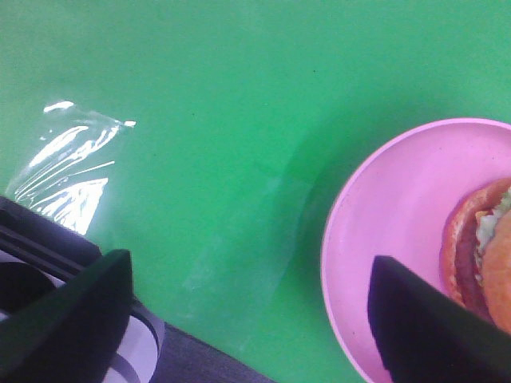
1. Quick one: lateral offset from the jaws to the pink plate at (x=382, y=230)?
right 9.2 cm
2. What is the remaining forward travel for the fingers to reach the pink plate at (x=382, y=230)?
about 14.6 cm
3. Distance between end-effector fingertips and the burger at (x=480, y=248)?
about 19.8 cm
